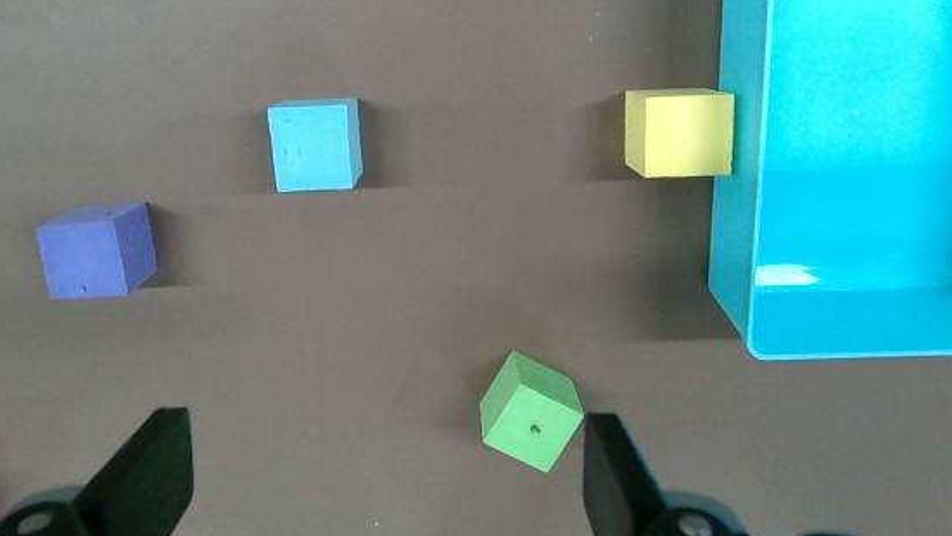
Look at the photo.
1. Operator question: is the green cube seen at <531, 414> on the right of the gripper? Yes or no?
yes
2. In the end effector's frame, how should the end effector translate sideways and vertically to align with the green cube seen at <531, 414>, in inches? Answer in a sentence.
The sideways and vertical offset from the gripper's axis to the green cube seen at <531, 414> is 3.4 in right and 6.4 in down.
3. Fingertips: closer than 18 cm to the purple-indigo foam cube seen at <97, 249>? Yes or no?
no
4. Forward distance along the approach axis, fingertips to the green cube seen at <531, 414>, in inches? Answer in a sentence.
Along the tool axis, the green cube seen at <531, 414> sits beyond the tool tip by 13.6 in.
